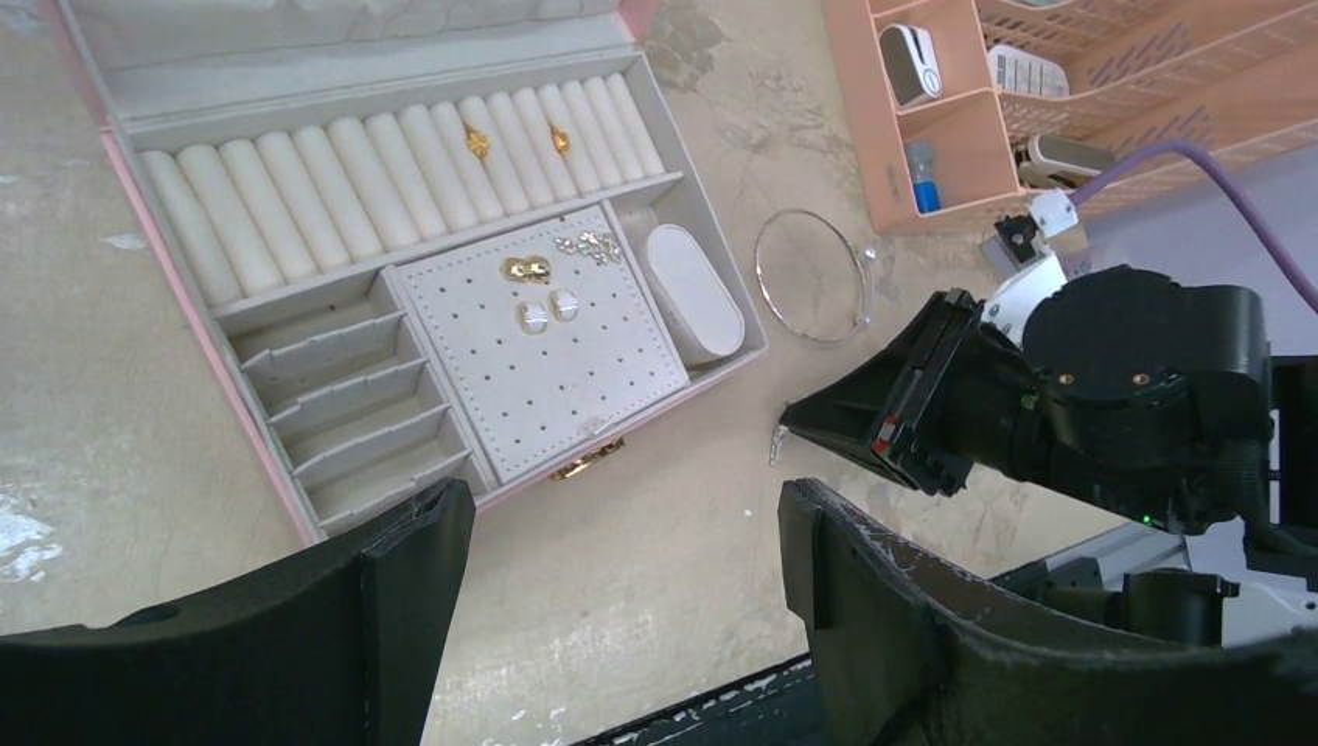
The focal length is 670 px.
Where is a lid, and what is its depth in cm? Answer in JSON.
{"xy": [693, 291], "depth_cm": 32.6}
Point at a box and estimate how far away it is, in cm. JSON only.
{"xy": [376, 415], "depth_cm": 26.3}
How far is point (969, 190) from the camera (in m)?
0.53
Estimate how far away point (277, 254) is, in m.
0.25
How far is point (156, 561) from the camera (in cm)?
26.7
